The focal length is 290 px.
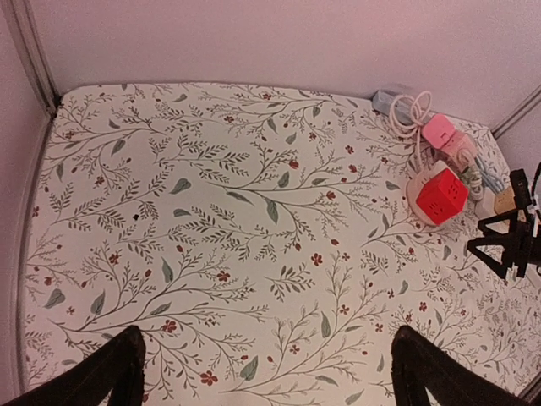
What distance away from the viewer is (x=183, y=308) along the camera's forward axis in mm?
313

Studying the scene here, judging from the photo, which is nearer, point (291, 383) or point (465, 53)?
point (291, 383)

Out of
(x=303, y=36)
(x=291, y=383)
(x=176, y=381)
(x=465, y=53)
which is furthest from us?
(x=465, y=53)

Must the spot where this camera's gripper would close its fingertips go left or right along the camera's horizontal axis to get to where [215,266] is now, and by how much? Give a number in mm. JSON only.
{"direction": "left", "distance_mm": 64}

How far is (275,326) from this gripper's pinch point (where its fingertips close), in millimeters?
259

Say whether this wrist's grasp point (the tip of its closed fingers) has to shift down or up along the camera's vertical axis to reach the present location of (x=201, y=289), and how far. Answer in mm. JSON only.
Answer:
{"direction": "down", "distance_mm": 56}

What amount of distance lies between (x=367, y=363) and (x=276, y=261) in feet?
0.62

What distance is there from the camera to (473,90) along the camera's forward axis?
56.1cm

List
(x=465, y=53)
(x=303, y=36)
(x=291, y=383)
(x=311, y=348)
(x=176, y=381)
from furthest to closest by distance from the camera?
(x=465, y=53), (x=303, y=36), (x=311, y=348), (x=291, y=383), (x=176, y=381)

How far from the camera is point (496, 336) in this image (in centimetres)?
39.5

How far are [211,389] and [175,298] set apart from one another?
11.7 centimetres

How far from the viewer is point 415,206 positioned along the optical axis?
0.45 meters

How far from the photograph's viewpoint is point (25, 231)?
323mm

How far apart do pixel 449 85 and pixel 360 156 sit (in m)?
0.33

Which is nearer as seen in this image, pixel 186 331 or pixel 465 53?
pixel 186 331

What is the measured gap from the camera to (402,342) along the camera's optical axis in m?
0.09

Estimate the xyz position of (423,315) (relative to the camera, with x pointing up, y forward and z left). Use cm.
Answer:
(-18.2, 38.2, -24.4)

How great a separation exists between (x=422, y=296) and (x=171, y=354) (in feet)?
1.22

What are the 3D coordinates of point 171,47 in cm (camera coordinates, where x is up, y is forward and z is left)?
(24.0, 39.8, 15.4)

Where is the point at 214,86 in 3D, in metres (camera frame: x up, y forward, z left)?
(0.198, 0.477, 0.095)

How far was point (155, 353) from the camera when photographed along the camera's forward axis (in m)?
0.28

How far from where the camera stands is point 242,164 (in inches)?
16.50

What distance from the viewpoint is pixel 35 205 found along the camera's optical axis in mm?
310

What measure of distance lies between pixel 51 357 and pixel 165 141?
33.6 cm

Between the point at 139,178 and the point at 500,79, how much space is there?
827 millimetres

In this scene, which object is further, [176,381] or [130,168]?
[130,168]

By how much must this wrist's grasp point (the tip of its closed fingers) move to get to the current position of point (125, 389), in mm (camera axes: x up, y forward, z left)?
(-13, -16, 50)
